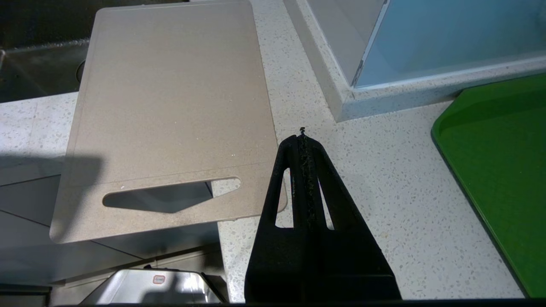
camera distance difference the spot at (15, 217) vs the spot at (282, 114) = 11 cm.
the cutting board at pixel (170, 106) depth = 36 cm.
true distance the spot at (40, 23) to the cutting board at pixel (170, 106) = 56 cm.
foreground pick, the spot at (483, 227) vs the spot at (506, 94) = The spot at (483, 227).
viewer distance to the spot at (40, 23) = 64 cm.
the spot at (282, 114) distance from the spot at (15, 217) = 49 cm.
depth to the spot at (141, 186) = 31 cm.
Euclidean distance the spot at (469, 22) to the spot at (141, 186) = 39 cm.
